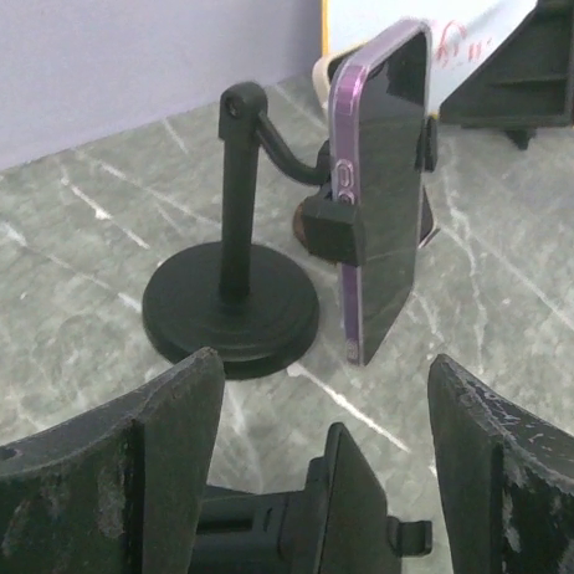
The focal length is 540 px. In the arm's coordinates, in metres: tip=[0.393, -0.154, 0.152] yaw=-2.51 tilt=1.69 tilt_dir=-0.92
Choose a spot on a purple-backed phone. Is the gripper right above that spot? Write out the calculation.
Purple-backed phone: pixel (379, 90)
Going straight down, the gripper lands at: (302, 478)
Error right in the picture ~ 0.012 m
Error up in the picture ~ 0.092 m
Picture right, in the arm's axes = (cos(yaw), sin(yaw)) = (cos(-2.51), sin(-2.51)) = (-0.807, -0.590)
Picture up, in the arm's axes = (-sin(yaw), cos(yaw)) = (0.590, -0.807)
Move = error right * picture right + error up * picture up = 0.012 * (-0.807, -0.590) + 0.092 * (0.590, -0.807) = (0.045, -0.081) m
New position = tip + move = (0.393, -0.154) + (0.045, -0.081) = (0.438, -0.235) m
Length of the move = sqrt(0.045**2 + (-0.081)**2) = 0.093 m
Lined up (within 0.02 m)? 0.093 >= 0.02, so no
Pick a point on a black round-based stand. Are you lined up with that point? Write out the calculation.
Black round-based stand: pixel (229, 295)
Going straight down, the gripper lands at: (302, 478)
Error right in the picture ~ -0.050 m
Error up in the picture ~ 0.148 m
Picture right, in the arm's axes = (cos(yaw), sin(yaw)) = (cos(-2.51), sin(-2.51)) = (-0.807, -0.590)
Picture up, in the arm's axes = (-sin(yaw), cos(yaw)) = (0.590, -0.807)
Move = error right * picture right + error up * picture up = -0.050 * (-0.807, -0.590) + 0.148 * (0.590, -0.807) = (0.128, -0.090) m
New position = tip + move = (0.393, -0.154) + (0.128, -0.090) = (0.521, -0.244) m
Length of the move = sqrt(0.128**2 + (-0.090)**2) = 0.156 m
Lined up (within 0.02 m)? 0.156 >= 0.02, so no
